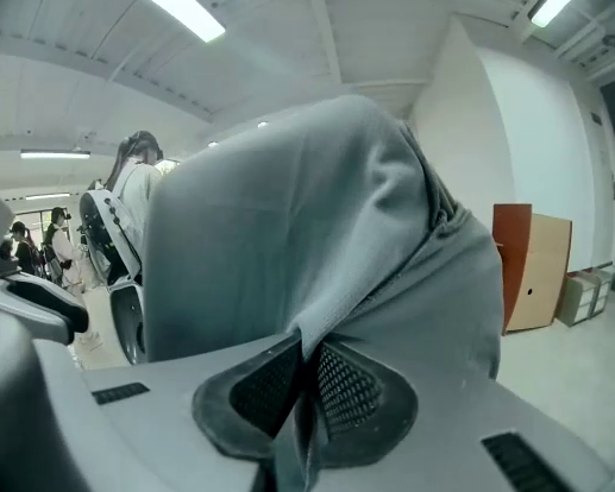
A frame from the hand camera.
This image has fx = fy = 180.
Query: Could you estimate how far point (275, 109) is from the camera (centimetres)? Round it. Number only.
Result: 228
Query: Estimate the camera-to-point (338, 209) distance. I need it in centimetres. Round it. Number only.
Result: 12
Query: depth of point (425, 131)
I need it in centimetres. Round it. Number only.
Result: 226
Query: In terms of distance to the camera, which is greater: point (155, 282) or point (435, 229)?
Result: point (155, 282)
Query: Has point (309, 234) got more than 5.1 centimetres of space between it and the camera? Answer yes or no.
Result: Yes
